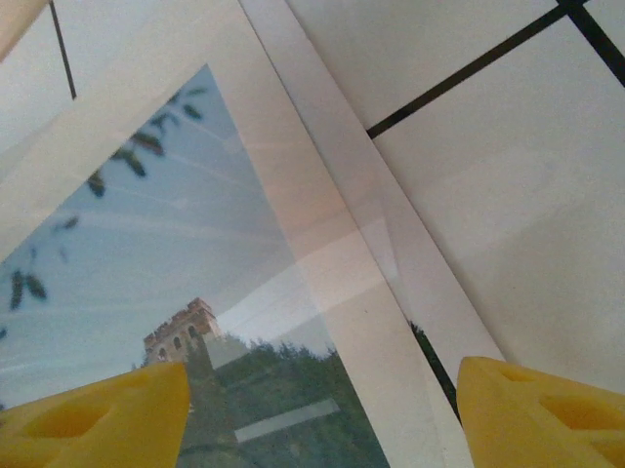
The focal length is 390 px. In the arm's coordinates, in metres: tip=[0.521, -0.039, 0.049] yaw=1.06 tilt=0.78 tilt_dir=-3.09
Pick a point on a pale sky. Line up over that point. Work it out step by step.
Pale sky: at (179, 234)
Going straight down, the gripper lands at: (367, 362)
Error right in the picture ≈ -0.080 m
Error up in the picture ≈ 0.049 m
Picture right, in the arm's axes = (cos(yaw), sin(yaw)) = (cos(1.06), sin(1.06)) = (0.489, 0.872)
Picture up, in the arm's axes = (-sin(yaw), cos(yaw)) = (-0.872, 0.489)
Move = error right × picture right + error up × picture up = -0.080 × (0.489, 0.872) + 0.049 × (-0.872, 0.489) = (-0.082, -0.046) m
Target = tip + move = (0.521, -0.039) + (-0.082, -0.046) = (0.439, -0.085) m
Distance to move = √((-0.082)² + (-0.046)²) = 0.094 m
Lined up before moving (within 0.02 m)? 0.094 ≥ 0.02, so no
